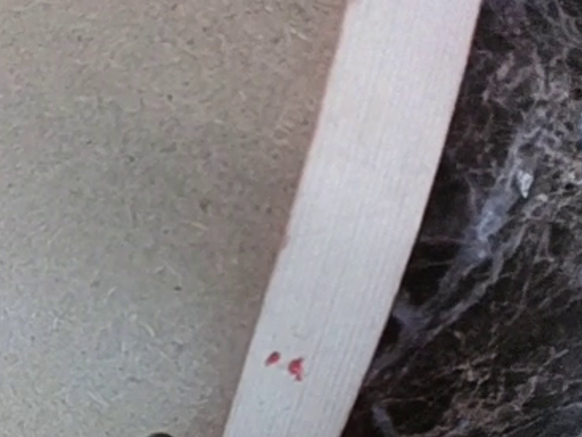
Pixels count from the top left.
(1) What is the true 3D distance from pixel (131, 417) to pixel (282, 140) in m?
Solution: 0.054
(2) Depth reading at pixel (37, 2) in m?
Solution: 0.082
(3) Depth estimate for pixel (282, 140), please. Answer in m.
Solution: 0.079
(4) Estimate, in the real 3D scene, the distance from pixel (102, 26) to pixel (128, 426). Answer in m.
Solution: 0.069
